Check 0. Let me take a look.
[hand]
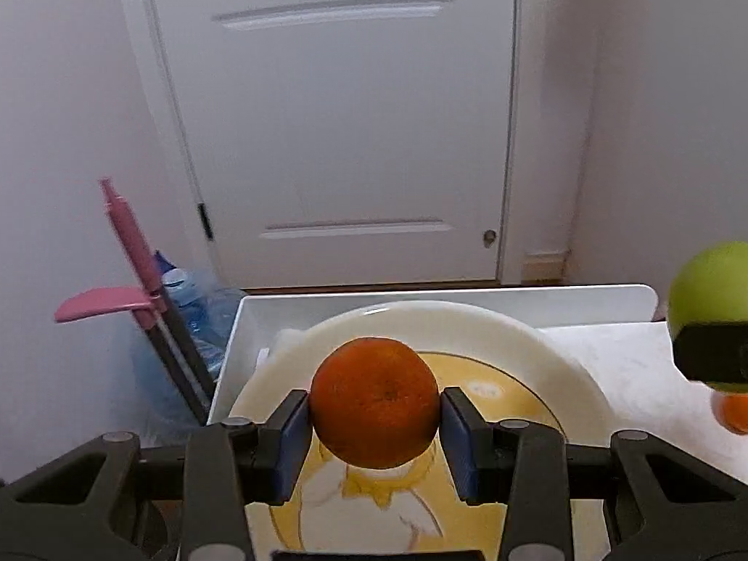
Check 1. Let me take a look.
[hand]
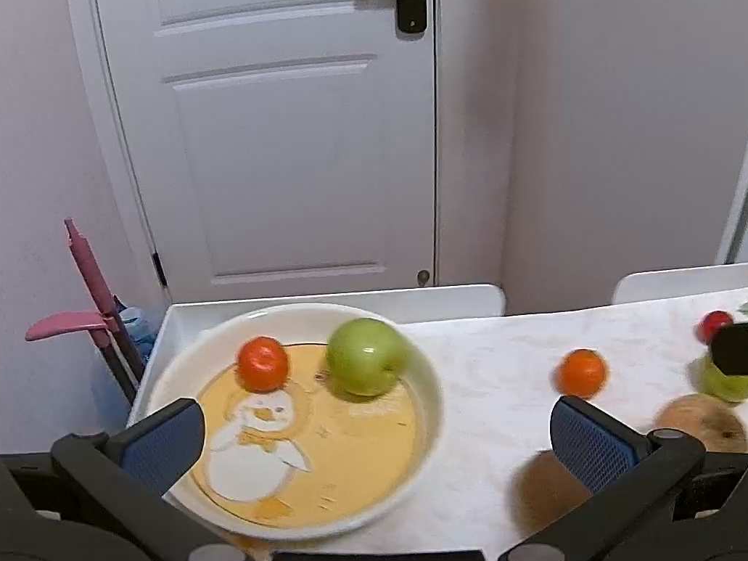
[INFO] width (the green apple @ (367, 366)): 0.059 meters
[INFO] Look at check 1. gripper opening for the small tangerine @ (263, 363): 0.038 meters
